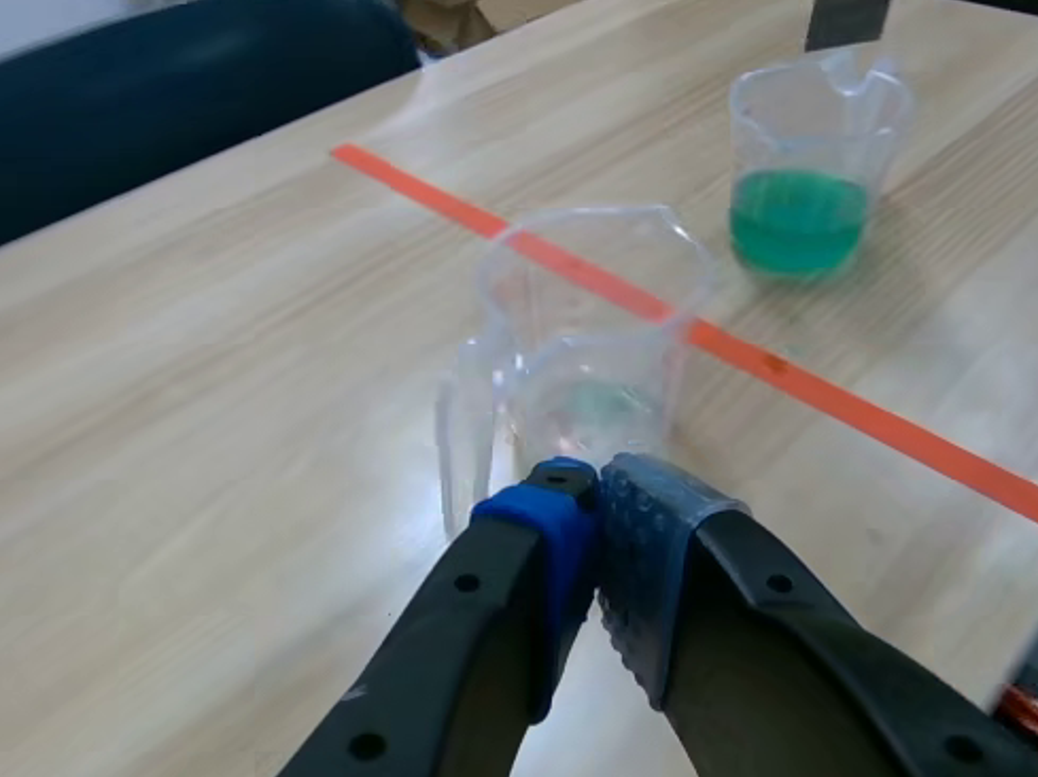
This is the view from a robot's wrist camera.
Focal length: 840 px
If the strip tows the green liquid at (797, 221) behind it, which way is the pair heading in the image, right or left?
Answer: right
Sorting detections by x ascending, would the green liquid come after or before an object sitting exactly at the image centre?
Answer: after
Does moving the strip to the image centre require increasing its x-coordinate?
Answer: no
